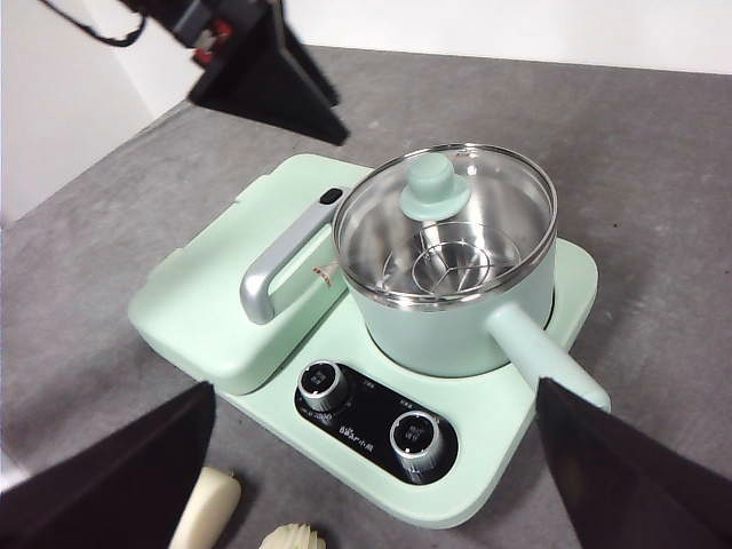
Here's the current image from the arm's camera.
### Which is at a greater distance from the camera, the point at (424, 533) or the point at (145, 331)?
The point at (145, 331), I'd say.

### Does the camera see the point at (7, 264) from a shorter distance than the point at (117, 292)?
No

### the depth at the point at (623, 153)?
57.0cm or so.

